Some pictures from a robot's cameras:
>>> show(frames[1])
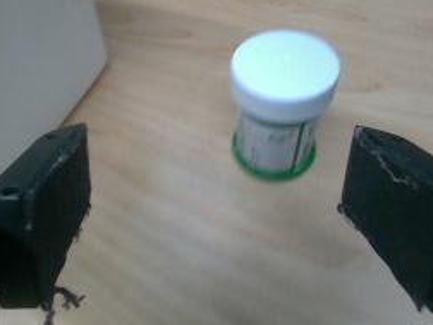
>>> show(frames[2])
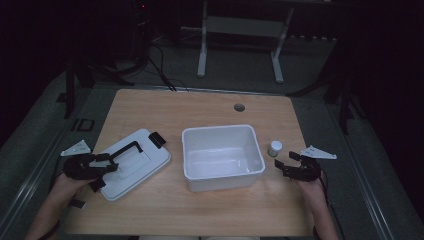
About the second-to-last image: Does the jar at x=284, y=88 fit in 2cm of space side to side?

No

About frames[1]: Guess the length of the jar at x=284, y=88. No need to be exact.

Maybe 6cm.

